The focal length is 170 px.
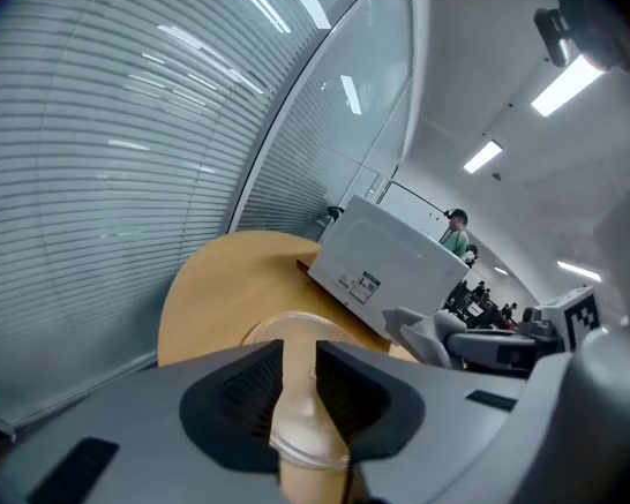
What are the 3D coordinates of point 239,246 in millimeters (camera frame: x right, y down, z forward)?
(-204, -17, 444)

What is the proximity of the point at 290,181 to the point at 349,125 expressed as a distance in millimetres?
511

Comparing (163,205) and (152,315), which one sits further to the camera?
(152,315)

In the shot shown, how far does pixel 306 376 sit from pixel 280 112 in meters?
0.665

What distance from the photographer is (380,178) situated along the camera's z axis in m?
2.280

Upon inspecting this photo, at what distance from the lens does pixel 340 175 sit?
3.945 ft

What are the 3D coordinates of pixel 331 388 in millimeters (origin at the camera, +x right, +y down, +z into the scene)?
(11, 81, 88)

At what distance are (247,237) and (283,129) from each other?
15.69 inches

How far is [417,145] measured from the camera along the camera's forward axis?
307.4 cm

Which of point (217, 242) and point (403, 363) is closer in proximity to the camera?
point (403, 363)

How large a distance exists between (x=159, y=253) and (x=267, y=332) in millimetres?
422

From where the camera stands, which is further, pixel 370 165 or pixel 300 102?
pixel 370 165

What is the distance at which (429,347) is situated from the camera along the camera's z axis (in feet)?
0.514

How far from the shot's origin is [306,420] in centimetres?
15.8

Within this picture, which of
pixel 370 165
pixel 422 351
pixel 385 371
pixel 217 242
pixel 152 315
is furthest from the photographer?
pixel 370 165

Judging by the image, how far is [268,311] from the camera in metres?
0.295

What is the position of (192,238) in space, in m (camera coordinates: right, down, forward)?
(-0.392, -0.048, 0.479)

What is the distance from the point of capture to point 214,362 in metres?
0.070

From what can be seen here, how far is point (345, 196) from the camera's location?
59.76 inches

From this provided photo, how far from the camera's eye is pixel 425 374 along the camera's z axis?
58 mm

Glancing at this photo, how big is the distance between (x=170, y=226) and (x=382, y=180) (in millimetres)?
2820

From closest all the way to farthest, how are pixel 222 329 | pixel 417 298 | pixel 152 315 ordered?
pixel 222 329 → pixel 417 298 → pixel 152 315

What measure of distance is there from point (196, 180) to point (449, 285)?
65.0 cm
